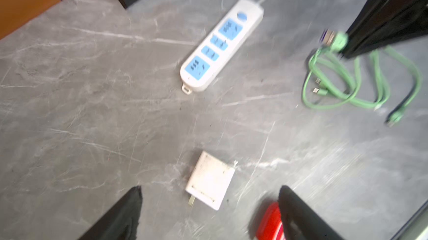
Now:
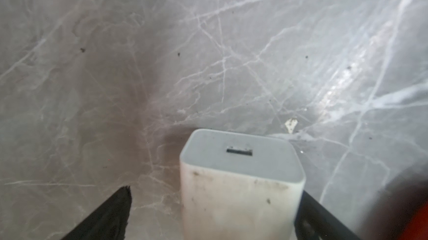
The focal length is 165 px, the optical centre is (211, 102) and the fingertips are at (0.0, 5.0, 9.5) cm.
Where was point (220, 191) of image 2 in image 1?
[211, 164]
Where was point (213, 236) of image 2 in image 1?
[200, 183]
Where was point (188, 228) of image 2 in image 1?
[193, 177]
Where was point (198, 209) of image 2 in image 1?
[201, 169]
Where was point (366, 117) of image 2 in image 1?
[256, 168]
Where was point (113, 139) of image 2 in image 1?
[168, 143]
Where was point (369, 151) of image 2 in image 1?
[256, 182]
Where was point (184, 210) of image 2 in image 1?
[195, 170]
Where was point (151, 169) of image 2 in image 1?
[176, 162]
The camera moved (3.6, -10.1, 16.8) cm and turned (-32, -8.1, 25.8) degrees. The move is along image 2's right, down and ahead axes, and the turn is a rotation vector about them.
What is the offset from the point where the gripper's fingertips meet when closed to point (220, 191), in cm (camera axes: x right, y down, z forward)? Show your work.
In image 1: (211, 164)
Lens distortion: small
With the camera's turn undone = (211, 164) rotated by (32, 8.1, -25.8) degrees = (240, 60)
Parallax in y = 60 - 191 = -131 px
Pixels from centre = 60 - 102 = -42 px
Depth = (focal length × move down - pixels from centre × move ahead) / parallax = (165 × (-10.1) - (-42) × 16.8) / (-131) = (-1666.5 - (-705.6)) / (-131) = -960.9 / (-131) = 7.3 cm
Right of the camera ≈ 0.4 cm
Down from the camera ≈ 3.7 cm
From the fingertips = (right, down, depth) - fingertips = (0.4, 3.7, 7.3) - (0.0, 5.0, 9.5) = (0.4, -1.3, -2.2) cm
Between the fingers? no
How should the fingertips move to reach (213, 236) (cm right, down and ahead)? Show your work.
In image 1: (200, 183)
Lens distortion: small
With the camera's turn undone = (200, 183) rotated by (32, 8.1, -25.8) degrees = (237, 80)
Parallax in y = 80 - 236 = -156 px
Pixels from centre = 80 - 102 = -22 px
Depth = (focal length × move down - pixels from centre × move ahead) / parallax = (165 × (-10.1) - (-22) × 16.8) / (-156) = (-1666.5 - (-369.6)) / (-156) = -1296.9 / (-156) = 8.3 cm
Right of the camera ≈ 0.1 cm
Down from the camera ≈ 6.4 cm
From the fingertips = (right, down, depth) - fingertips = (0.1, 6.4, 8.3) - (0.0, 5.0, 9.5) = (0.1, 1.4, -1.2) cm
Between the fingers? yes
